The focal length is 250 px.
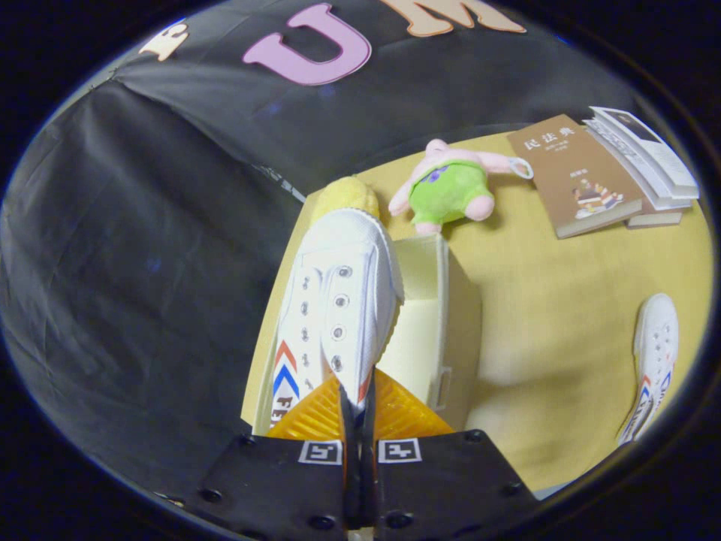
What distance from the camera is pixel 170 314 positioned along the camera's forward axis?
0.53m

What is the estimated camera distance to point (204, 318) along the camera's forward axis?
0.61 meters

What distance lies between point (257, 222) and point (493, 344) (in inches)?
31.18

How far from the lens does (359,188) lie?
18.79 inches

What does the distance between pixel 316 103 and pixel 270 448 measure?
76.6 centimetres

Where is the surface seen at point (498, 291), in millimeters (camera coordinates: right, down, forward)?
(193, 33, 306)

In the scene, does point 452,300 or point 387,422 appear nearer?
point 387,422

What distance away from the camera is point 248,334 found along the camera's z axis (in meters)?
0.72

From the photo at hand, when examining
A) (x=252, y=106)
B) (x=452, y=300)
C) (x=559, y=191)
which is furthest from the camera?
(x=252, y=106)

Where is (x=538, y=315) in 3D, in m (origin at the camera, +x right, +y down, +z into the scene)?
(0.232, 0.065, 0.256)

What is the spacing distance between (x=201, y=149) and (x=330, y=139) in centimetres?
43.9

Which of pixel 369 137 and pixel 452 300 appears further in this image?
pixel 369 137

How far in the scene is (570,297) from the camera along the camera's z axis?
234mm

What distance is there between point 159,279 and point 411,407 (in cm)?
71.9

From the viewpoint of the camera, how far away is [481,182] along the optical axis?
0.995 ft

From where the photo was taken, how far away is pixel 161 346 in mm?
484

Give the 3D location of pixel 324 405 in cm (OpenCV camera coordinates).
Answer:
(-1.7, 7.0, 9.5)

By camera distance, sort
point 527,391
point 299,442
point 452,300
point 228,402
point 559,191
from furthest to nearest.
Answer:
point 228,402 → point 559,191 → point 527,391 → point 452,300 → point 299,442

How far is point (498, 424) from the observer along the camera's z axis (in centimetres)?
21.5

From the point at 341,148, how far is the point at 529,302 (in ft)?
2.26

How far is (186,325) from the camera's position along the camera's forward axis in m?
0.56

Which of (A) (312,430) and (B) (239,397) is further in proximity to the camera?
(B) (239,397)

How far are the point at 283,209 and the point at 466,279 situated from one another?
0.80 m
